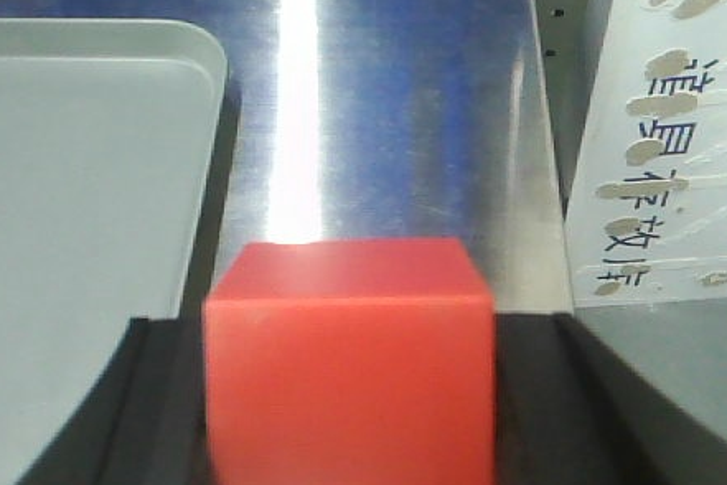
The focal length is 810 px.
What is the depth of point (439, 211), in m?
0.32
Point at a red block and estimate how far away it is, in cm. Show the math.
Location: (351, 393)
Opposite edges: (206, 405), (495, 405)
Apparent size = 495 − 206 = 289 px
Physical size ≈ 3.3 cm
Depth = focal length × physical size ÷ apparent size = 810 × 3.3 ÷ 289 = 9.2 cm
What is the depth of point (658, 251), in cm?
104.8
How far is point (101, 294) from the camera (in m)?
0.30
